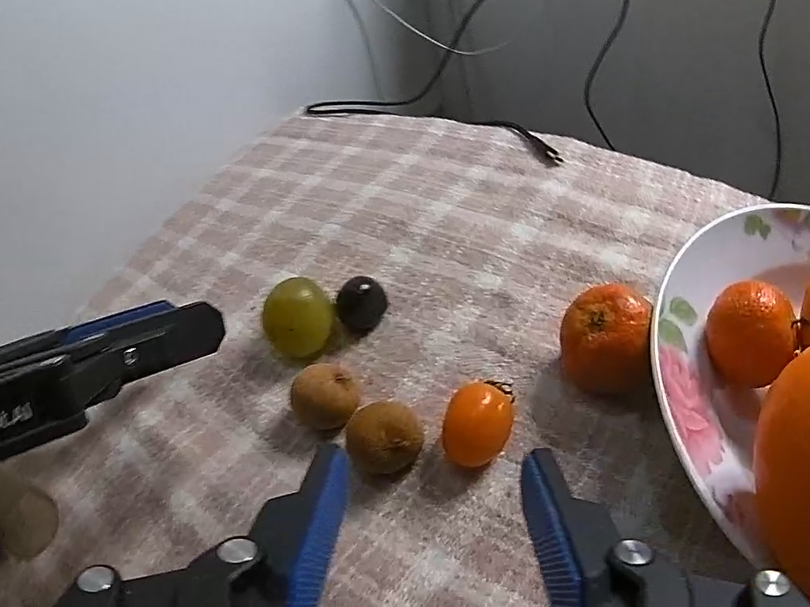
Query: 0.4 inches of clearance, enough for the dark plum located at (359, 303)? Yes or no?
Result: no
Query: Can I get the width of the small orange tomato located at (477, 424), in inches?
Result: 0.9 inches
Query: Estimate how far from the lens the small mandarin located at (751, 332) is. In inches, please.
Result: 5.3 inches
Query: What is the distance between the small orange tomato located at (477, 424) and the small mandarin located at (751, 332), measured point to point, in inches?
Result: 3.8 inches
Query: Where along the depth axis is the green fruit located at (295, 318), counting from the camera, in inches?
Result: 7.8 inches
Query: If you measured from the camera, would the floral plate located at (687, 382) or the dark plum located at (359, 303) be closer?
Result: the floral plate
